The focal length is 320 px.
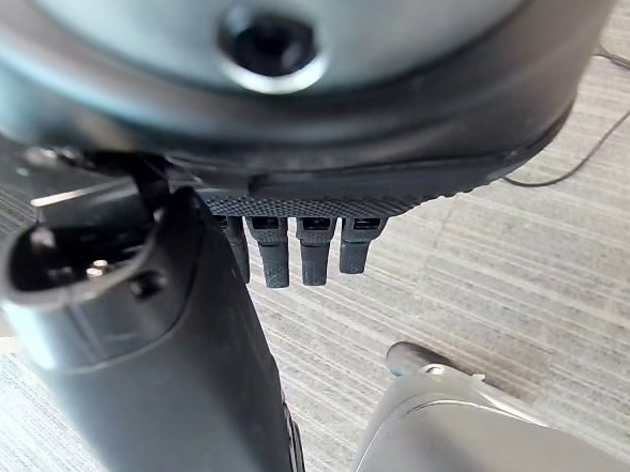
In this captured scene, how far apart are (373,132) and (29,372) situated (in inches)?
63.08

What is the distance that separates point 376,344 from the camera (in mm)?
617

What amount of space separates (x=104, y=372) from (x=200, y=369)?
0.62 inches

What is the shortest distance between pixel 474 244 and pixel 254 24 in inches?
23.97

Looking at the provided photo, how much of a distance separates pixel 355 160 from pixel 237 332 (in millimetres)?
43

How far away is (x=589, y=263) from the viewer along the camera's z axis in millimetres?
532

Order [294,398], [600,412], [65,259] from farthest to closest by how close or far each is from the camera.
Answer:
1. [294,398]
2. [600,412]
3. [65,259]

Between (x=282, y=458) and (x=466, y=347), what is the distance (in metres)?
0.582

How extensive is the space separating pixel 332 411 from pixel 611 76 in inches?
30.55

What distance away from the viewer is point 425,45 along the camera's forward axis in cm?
5.3

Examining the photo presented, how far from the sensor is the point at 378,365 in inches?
24.15

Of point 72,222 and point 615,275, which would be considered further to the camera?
point 615,275

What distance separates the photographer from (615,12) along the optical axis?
566 mm

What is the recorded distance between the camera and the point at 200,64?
0.051 m

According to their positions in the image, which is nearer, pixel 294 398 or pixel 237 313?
pixel 237 313

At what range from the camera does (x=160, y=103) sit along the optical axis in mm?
53

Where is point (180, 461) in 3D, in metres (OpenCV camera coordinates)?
(-0.026, 0.044, 0.061)

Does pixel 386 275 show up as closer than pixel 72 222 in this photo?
No

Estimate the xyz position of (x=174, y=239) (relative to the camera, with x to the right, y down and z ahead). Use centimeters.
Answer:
(-2.5, 0.1, 5.8)

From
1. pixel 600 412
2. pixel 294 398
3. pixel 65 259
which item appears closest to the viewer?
pixel 65 259

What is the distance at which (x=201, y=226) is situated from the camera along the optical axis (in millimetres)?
64

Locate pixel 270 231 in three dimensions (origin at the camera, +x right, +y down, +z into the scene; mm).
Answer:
(-17, -1, 121)

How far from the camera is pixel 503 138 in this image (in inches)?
2.67
